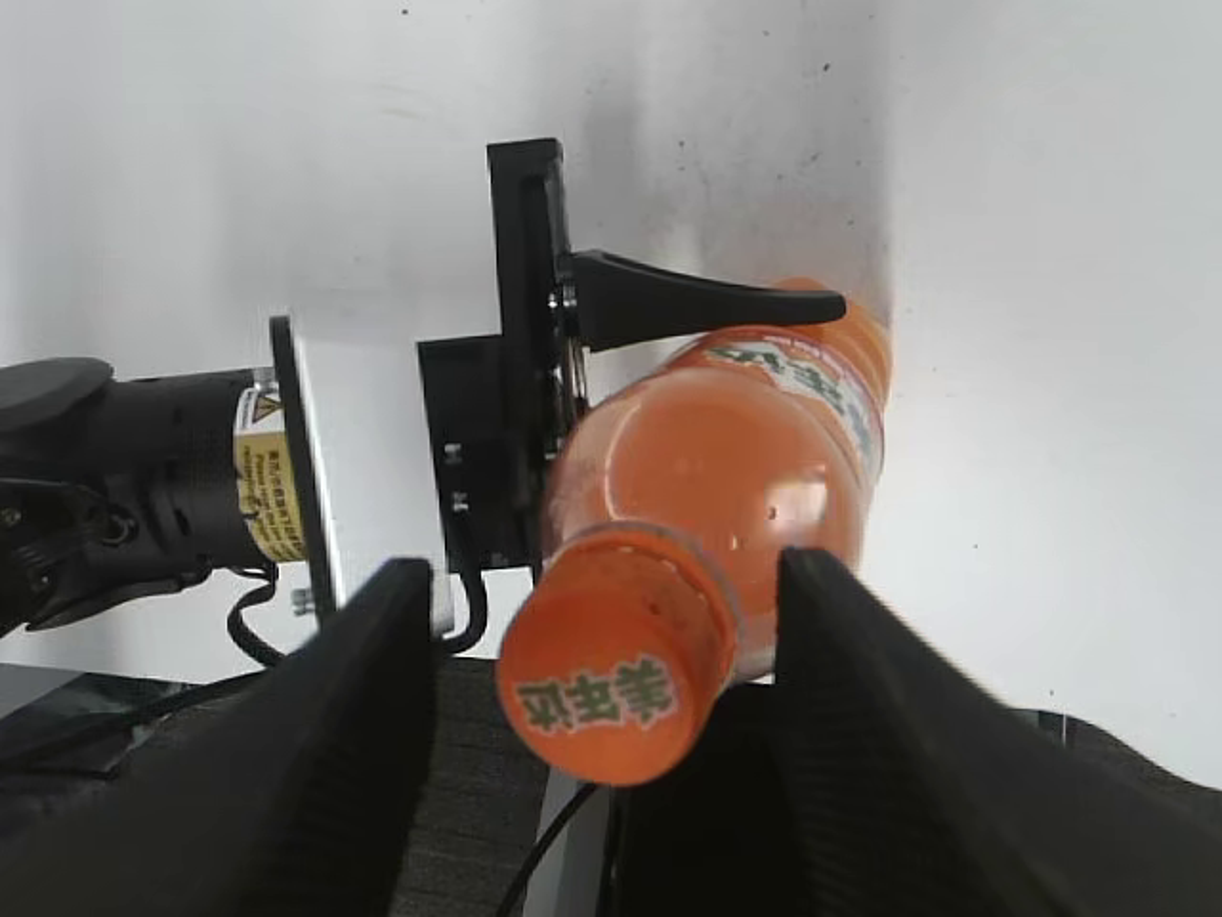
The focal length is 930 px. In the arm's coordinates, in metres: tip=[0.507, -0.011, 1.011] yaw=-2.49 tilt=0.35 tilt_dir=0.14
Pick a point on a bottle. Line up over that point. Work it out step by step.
Bottle: pixel (736, 457)
Where the gripper would land: (620, 600)
Offset right in the picture ≈ 0.009 m
Offset up in the picture ≈ 0.009 m
Picture right, in the arm's axes = (cos(yaw), sin(yaw)) = (cos(-2.49), sin(-2.49)) = (-0.795, -0.606)
Picture up, in the arm's axes = (-sin(yaw), cos(yaw)) = (0.606, -0.795)
Move = offset right · picture right + offset up · picture up = 0.009 · (-0.795, -0.606) + 0.009 · (0.606, -0.795) = (-0.002, -0.013) m
New position = tip + move = (0.507, -0.011) + (-0.002, -0.013) = (0.505, -0.024) m
Distance to move = √((-0.002)² + (-0.013)²) = 0.013 m
Lined up to begin with (within 0.02 m)? 0.013 < 0.02, so yes
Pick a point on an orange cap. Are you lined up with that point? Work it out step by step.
Orange cap: pixel (617, 650)
Where the gripper would land: (620, 600)
Offset right in the picture ≈ 0.000 m
Offset up in the picture ≈ -0.006 m
Picture right, in the arm's axes = (cos(yaw), sin(yaw)) = (cos(-2.49), sin(-2.49)) = (-0.795, -0.606)
Picture up, in the arm's axes = (-sin(yaw), cos(yaw)) = (0.606, -0.795)
Move = offset right · picture right + offset up · picture up = 0.000 · (-0.795, -0.606) + (-0.006) · (0.606, -0.795) = (-0.004, 0.005) m
New position = tip + move = (0.507, -0.011) + (-0.004, 0.005) = (0.503, -0.006) m
Distance to move = √((-0.004)² + 0.005²) = 0.006 m
Lined up (within 0.02 m)? 0.006 < 0.02, so yes
